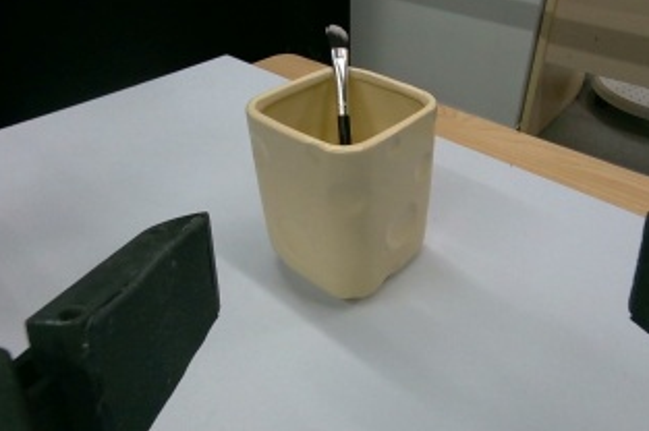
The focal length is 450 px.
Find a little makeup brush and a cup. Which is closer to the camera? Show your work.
Little makeup brush: at (339, 40), depth ≈ 26.7 cm
Cup: at (345, 193), depth ≈ 21.2 cm
Compare the depths: 21.2 < 26.7
Answer: cup
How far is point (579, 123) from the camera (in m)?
1.73
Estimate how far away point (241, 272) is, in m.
0.29
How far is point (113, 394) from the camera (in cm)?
6.0
